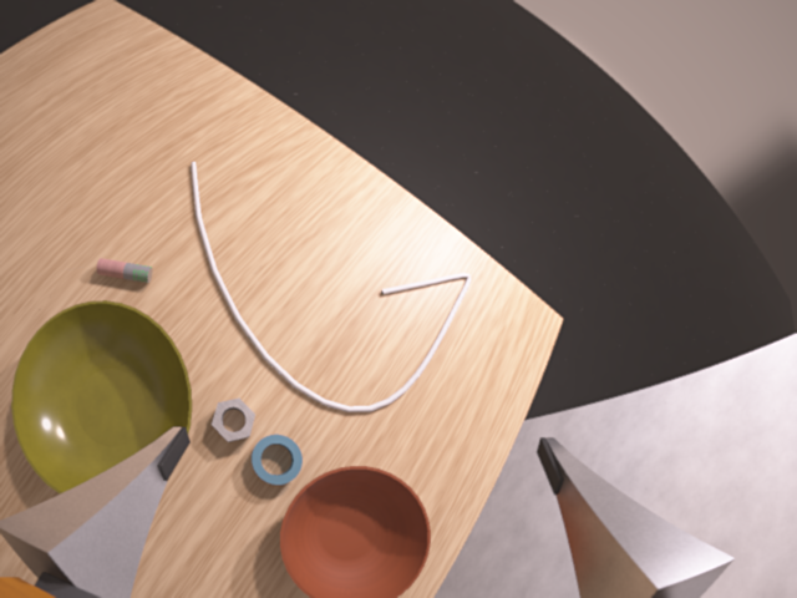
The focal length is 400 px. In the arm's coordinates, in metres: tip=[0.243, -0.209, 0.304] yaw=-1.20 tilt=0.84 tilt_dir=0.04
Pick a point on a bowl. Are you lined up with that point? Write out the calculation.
Bowl: at (355, 535)
Going straight down, the gripper lands at: (278, 456)
Error right in the picture ≈ 0.081 m
Error up in the picture ≈ -0.079 m
Picture right, in the arm's axes = (cos(yaw), sin(yaw)) = (cos(-1.20), sin(-1.20)) = (0.362, -0.932)
Picture up, in the arm's axes = (-sin(yaw), cos(yaw)) = (0.932, 0.362)
Move = error right · picture right + error up · picture up = 0.081 · (0.362, -0.932) + (-0.079) · (0.932, 0.362) = (-0.044, -0.104) m
New position = tip + move = (0.243, -0.209) + (-0.044, -0.104) = (0.199, -0.313) m
Length of the move = √((-0.044)² + (-0.104)²) = 0.113 m
Lined up (within 0.02 m)? 0.113 ≥ 0.02, so no
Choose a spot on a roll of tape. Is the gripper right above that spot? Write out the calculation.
Roll of tape: at (293, 451)
Going straight down, the gripper lands at: (278, 456)
Error right in the picture ≈ 0.012 m
Error up in the picture ≈ 0.007 m
Picture right, in the arm's axes = (cos(yaw), sin(yaw)) = (cos(-1.20), sin(-1.20)) = (0.362, -0.932)
Picture up, in the arm's axes = (-sin(yaw), cos(yaw)) = (0.932, 0.362)
Move = error right · picture right + error up · picture up = 0.012 · (0.362, -0.932) + 0.007 · (0.932, 0.362) = (0.011, -0.009) m
New position = tip + move = (0.243, -0.209) + (0.011, -0.009) = (0.254, -0.218) m
Length of the move = √(0.011² + (-0.009)²) = 0.014 m
Lined up (within 0.02 m)? 0.014 < 0.02, so yes
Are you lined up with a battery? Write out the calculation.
Battery: at (123, 270)
Going straight down, the gripper lands at: (278, 456)
Error right in the picture ≈ -0.195 m
Error up in the picture ≈ 0.167 m
Picture right, in the arm's axes = (cos(yaw), sin(yaw)) = (cos(-1.20), sin(-1.20)) = (0.362, -0.932)
Picture up, in the arm's axes = (-sin(yaw), cos(yaw)) = (0.932, 0.362)
Move = error right · picture right + error up · picture up = -0.195 · (0.362, -0.932) + 0.167 · (0.932, 0.362) = (0.085, 0.242) m
New position = tip + move = (0.243, -0.209) + (0.085, 0.242) = (0.328, 0.033) m
Length of the move = √(0.085² + 0.242²) = 0.256 m
Lined up (within 0.02 m)? 0.256 ≥ 0.02, so no
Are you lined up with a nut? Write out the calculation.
Nut: at (228, 408)
Going straight down, the gripper lands at: (278, 456)
Error right in the picture ≈ -0.055 m
Error up in the picture ≈ 0.042 m
Picture right, in the arm's axes = (cos(yaw), sin(yaw)) = (cos(-1.20), sin(-1.20)) = (0.362, -0.932)
Picture up, in the arm's axes = (-sin(yaw), cos(yaw)) = (0.932, 0.362)
Move = error right · picture right + error up · picture up = -0.055 · (0.362, -0.932) + 0.042 · (0.932, 0.362) = (0.019, 0.066) m
New position = tip + move = (0.243, -0.209) + (0.019, 0.066) = (0.262, -0.143) m
Length of the move = √(0.019² + 0.066²) = 0.069 m
Lined up (within 0.02 m)? 0.069 ≥ 0.02, so no
